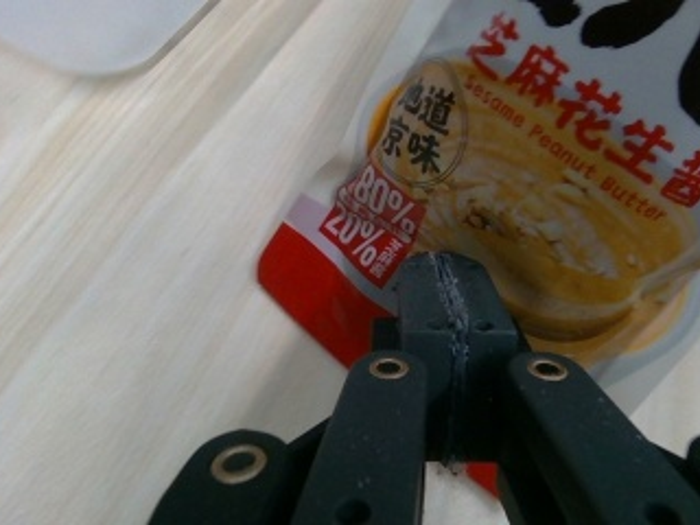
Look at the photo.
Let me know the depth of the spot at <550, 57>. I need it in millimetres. 95
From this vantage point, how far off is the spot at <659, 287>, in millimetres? 92
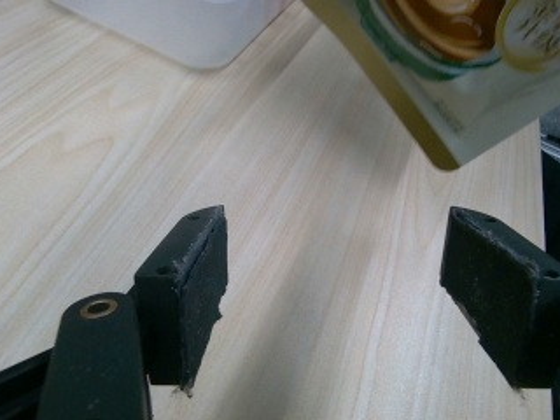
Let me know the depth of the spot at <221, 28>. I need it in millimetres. 257
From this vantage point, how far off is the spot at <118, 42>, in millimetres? 236
